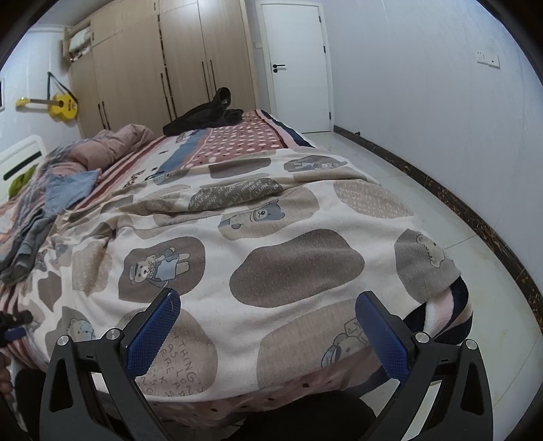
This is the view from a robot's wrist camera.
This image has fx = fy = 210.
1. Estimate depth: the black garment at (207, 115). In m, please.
Close to 0.933 metres.
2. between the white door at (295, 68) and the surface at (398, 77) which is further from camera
The white door at (295, 68) is further.
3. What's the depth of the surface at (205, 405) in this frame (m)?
Maybe 0.123 metres.
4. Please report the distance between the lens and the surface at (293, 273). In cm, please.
About 16.5 centimetres.
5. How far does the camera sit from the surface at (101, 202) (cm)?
Close to 38.7 centimetres.
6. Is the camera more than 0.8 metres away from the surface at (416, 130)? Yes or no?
yes
